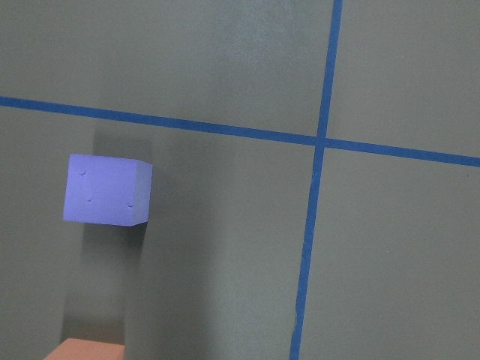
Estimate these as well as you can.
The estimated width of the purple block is 78 millimeters.
